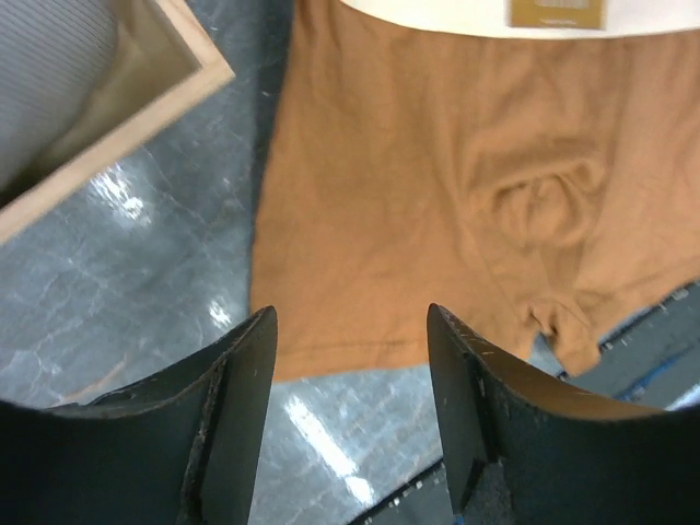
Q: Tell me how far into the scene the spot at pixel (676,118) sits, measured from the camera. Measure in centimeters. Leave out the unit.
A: 26
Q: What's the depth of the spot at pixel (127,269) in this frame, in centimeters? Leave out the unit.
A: 18
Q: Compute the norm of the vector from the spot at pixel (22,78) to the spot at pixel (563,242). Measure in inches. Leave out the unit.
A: 10
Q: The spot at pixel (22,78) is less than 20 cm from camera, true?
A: yes
